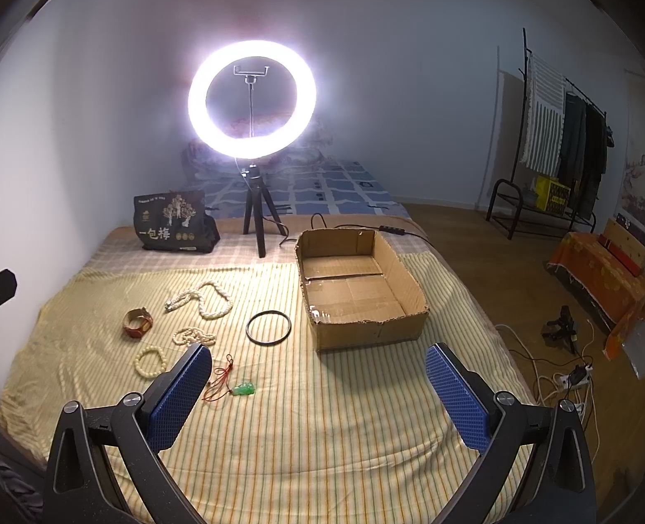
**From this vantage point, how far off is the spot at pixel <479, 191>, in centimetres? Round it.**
Roughly 185 centimetres from the viewpoint.

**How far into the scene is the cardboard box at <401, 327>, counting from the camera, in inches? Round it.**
The camera is 13 inches from the cardboard box at <401, 327>.

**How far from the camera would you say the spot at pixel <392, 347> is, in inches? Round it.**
Roughly 14 inches.

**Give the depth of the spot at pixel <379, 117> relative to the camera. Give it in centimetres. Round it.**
It's roughly 154 centimetres from the lens.

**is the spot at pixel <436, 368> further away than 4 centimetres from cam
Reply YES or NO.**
YES.

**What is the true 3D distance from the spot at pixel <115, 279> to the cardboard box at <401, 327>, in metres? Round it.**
Looks like 0.59 metres.

